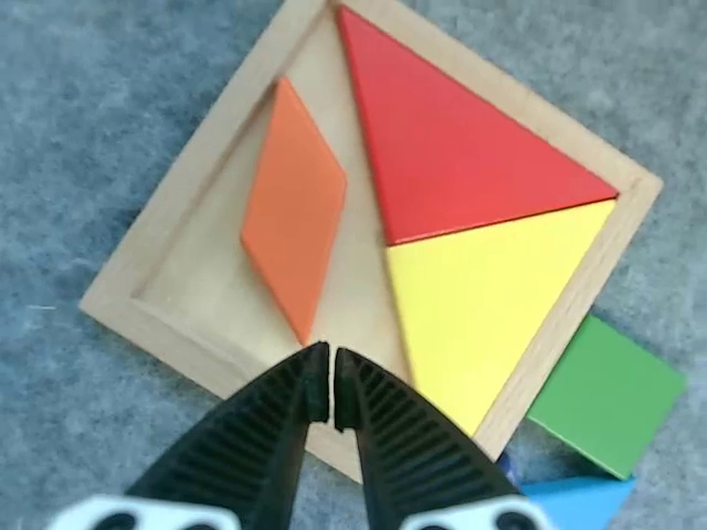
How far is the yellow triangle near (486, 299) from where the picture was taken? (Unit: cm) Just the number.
14.2
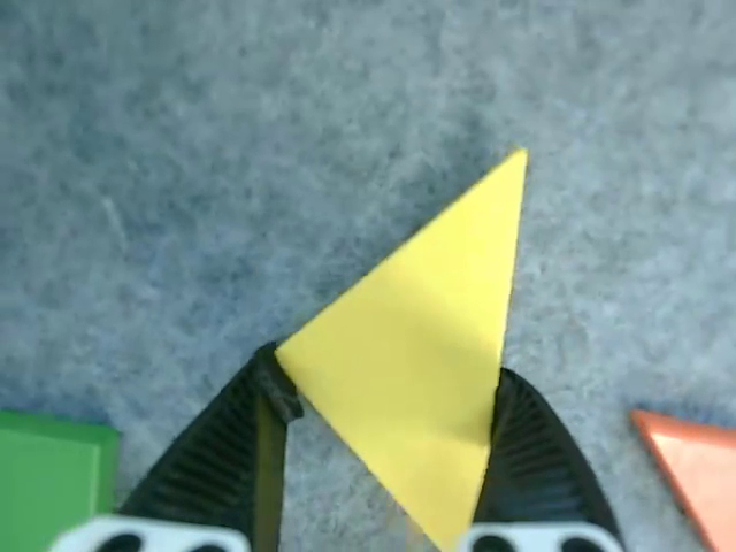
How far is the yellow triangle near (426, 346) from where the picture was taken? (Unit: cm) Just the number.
11.0
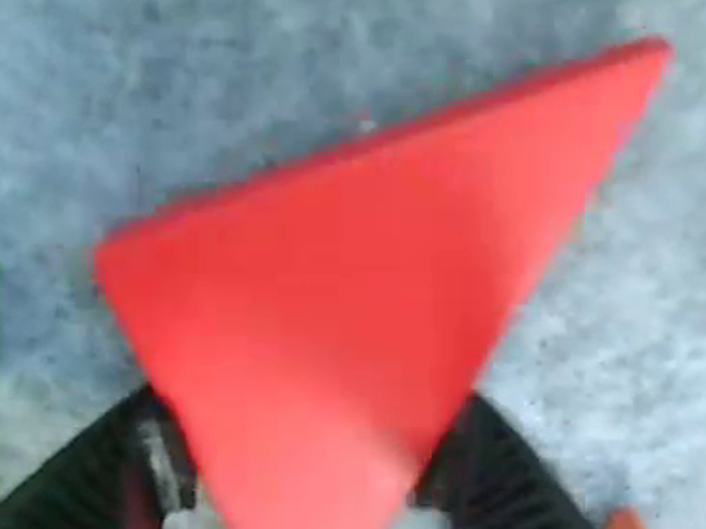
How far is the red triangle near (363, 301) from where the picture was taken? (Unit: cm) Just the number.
10.2
